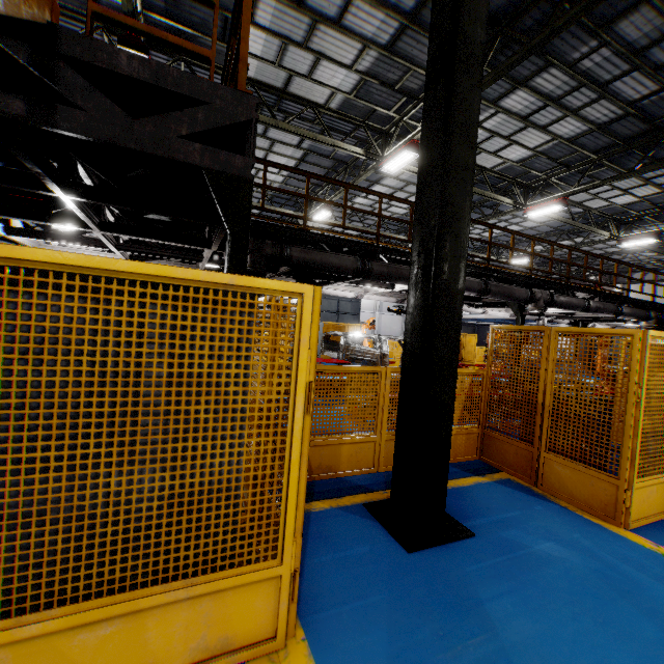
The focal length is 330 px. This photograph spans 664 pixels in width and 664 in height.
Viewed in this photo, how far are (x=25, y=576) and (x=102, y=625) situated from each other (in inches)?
17.6

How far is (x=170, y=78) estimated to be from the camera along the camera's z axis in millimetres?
2953

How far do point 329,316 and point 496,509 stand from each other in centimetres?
2214

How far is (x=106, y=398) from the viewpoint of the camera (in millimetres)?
1642

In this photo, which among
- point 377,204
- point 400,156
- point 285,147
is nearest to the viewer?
point 400,156

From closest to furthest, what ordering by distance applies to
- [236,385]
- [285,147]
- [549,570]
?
[236,385] → [549,570] → [285,147]

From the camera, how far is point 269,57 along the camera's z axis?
29.7ft

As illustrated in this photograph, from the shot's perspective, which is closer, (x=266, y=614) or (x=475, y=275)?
(x=266, y=614)

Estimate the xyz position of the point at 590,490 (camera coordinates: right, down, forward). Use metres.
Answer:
(3.16, 1.93, 4.05)

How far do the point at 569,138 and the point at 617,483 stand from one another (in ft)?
41.0

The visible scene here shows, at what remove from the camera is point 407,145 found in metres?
10.3

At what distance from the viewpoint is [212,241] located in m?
6.82

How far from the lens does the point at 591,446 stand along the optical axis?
160 inches

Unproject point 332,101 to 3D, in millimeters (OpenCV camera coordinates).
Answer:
(17, -7371, 10602)

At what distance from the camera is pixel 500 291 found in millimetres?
9695

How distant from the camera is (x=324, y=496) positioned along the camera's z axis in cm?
392

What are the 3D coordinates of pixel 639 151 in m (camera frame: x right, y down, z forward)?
(11.00, -6.43, 11.87)

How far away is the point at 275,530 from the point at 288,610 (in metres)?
0.53

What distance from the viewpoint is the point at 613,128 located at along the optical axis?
10812mm

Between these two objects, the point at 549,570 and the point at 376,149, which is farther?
the point at 376,149

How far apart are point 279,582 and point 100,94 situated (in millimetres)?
3924

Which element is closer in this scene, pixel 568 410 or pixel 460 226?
pixel 460 226

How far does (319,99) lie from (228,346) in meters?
11.4
